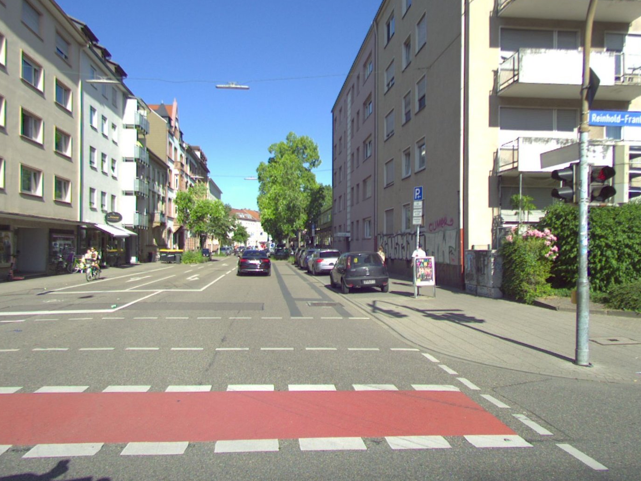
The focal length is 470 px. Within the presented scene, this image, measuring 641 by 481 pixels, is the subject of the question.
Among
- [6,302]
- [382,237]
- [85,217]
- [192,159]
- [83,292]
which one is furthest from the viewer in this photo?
[192,159]

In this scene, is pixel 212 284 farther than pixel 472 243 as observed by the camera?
Yes

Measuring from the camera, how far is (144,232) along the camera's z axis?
45585mm

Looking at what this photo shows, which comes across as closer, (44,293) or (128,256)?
(44,293)

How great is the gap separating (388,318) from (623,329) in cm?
455

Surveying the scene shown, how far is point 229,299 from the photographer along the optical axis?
46.5ft

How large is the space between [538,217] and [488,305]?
19.2 ft

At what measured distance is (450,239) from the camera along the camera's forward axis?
1823cm

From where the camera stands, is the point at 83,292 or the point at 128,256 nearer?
the point at 83,292

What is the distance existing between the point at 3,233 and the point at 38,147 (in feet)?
18.7

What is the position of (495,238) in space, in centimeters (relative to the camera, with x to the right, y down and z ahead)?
(613, -6, 1654)

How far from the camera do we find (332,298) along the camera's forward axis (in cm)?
1505

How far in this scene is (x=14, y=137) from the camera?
21886 mm

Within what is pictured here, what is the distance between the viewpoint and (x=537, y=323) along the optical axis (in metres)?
9.91

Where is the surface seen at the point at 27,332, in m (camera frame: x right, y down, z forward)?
(-5.41, 1.65, 8.42)

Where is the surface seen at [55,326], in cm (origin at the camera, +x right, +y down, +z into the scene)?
(-524, 166, 903)

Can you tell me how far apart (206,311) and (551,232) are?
31.2ft

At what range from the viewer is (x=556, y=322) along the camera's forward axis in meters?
9.91

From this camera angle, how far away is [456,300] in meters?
13.7

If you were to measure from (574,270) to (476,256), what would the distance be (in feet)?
9.61

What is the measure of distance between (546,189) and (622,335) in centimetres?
936

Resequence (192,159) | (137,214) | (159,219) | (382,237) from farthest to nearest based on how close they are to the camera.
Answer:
(192,159), (159,219), (137,214), (382,237)

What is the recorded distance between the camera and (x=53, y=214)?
26.1m
